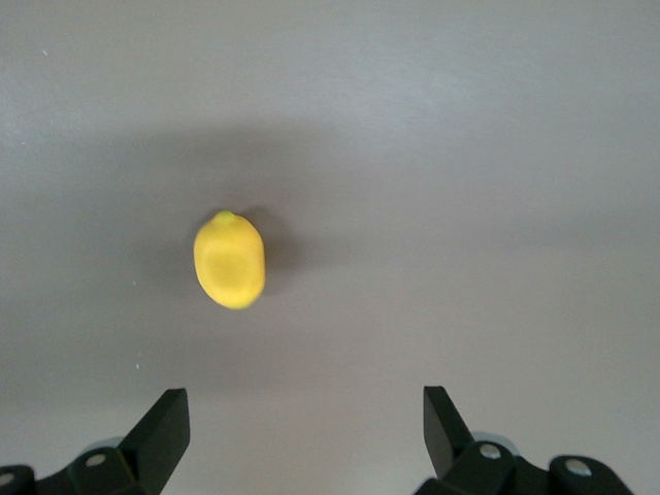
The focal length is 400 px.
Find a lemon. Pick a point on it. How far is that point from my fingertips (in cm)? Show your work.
Where the fingertips would meet: at (306, 394), depth ≈ 16.4 cm
Lemon: at (230, 263), depth ≈ 34.5 cm
Forward = object depth − fingertip depth = 34.5 − 16.4 = 18.1 cm
Right of the fingertips ≈ -7.7 cm
Down from the fingertips ≈ -4.7 cm
Straight-line distance = √(forward² + right² + down²) = √(18.1² + (-7.7)² + (-4.7)²) = 20.2 cm
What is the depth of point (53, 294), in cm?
40.4
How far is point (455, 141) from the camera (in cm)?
36.9
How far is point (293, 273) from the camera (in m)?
0.41
